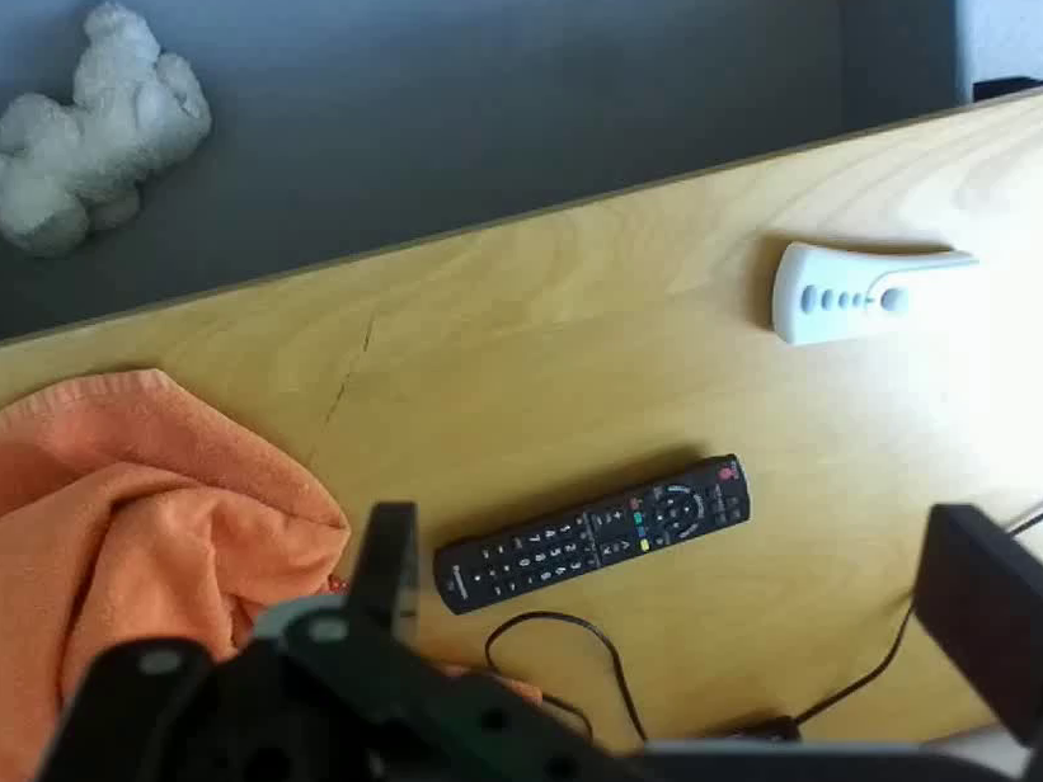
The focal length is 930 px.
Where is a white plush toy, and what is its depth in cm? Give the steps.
Pixel: (94, 133)
Edges: (0, 232), (168, 54)
Span in pixels = √((168 - 0)² + (232 - 54)²) = 245 px
True span ≈ 17.4 cm
Distance = focal length · true span / span in pixels = 930 · 17.4 / 245 = 66.0 cm
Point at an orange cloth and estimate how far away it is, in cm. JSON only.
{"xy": [113, 557], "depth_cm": 50.7}
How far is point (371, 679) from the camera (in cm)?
10.4
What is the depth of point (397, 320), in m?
0.557
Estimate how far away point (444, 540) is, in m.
0.618
